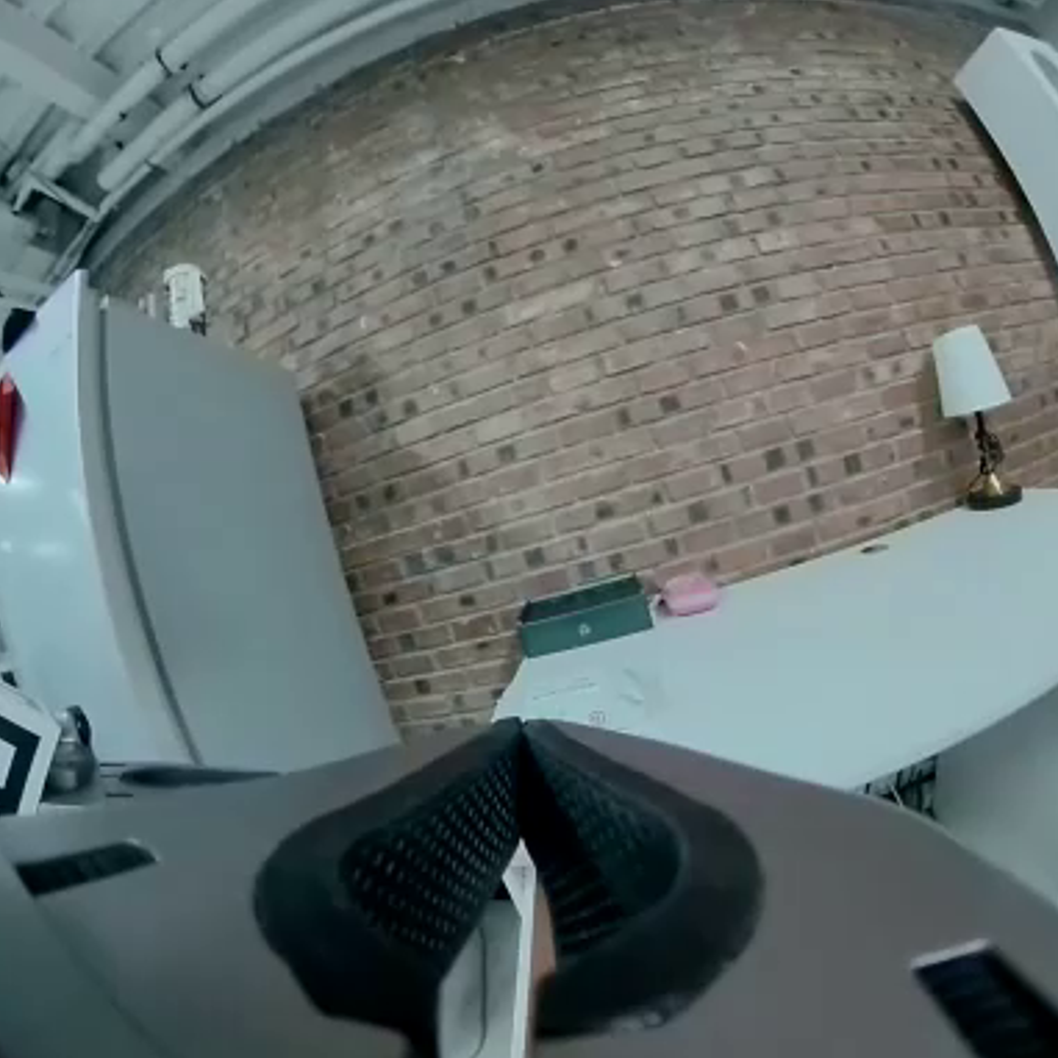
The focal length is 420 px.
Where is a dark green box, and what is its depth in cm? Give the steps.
Position in the image: (601, 612)
Edges: (521, 633), (645, 600)
Span in pixels = √((645 - 521)² + (633 - 600)²) = 128 px
Physical span ≈ 24.8 cm
Depth = focal length · physical span / span in pixels = 420 · 24.8 / 128 = 81.4 cm
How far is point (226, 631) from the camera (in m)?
0.586
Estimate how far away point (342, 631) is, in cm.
89.4
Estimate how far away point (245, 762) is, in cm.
53.0
